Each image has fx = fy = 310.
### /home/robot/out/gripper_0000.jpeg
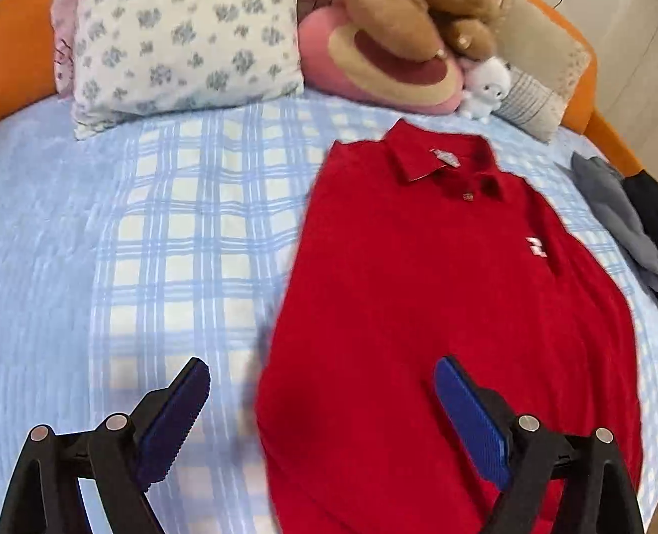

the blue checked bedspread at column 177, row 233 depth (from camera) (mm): 287
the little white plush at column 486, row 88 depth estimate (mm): 509
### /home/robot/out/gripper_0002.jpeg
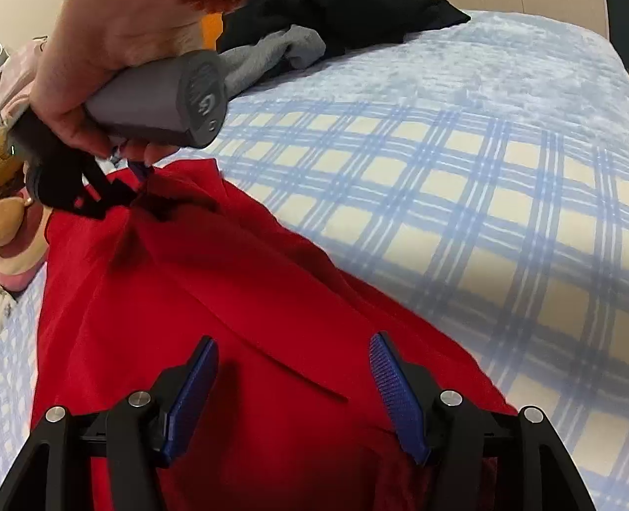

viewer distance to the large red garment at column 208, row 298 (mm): 147
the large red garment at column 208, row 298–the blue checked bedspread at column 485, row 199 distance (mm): 177
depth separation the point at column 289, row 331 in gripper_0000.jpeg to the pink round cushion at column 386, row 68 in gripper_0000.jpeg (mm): 185
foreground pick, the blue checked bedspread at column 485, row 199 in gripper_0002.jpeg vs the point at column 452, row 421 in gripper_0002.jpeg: point at column 452, row 421 in gripper_0002.jpeg
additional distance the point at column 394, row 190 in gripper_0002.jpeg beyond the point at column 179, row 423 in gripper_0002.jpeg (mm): 137
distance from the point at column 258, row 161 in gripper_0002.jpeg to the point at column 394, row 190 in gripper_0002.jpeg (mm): 152
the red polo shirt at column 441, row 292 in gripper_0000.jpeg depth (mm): 274
